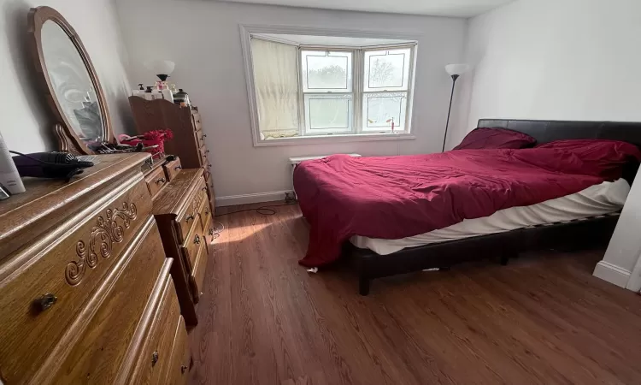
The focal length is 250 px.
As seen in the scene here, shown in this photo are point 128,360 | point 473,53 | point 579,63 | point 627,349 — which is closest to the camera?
point 128,360

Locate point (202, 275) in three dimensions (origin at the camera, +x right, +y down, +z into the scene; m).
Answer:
(-0.82, 0.58, 1.76)

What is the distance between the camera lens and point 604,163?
1943 millimetres

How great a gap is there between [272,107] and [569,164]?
3161mm

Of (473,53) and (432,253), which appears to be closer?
(432,253)

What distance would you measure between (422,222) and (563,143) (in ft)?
6.00

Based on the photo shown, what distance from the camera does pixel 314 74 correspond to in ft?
11.8

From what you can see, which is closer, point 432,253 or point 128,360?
point 128,360

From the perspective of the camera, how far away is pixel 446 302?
64.3 inches

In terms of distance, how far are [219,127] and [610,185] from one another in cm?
370

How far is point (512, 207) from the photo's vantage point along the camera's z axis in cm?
177

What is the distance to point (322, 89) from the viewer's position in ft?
12.1

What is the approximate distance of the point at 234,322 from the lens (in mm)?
1529

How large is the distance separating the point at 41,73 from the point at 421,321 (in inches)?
95.6

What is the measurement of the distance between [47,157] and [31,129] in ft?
2.87

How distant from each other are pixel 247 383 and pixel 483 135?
11.1ft

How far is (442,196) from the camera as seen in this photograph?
1641mm

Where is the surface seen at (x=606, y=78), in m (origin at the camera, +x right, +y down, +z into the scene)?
(2.44, -0.97, 2.15)

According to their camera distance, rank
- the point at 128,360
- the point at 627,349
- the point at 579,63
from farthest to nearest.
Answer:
1. the point at 579,63
2. the point at 627,349
3. the point at 128,360

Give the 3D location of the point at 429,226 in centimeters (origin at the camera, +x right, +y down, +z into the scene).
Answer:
(68, 21, 157)

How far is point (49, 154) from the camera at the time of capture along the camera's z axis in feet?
2.31

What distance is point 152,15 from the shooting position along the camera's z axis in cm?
262

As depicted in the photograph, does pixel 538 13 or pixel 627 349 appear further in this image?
pixel 538 13
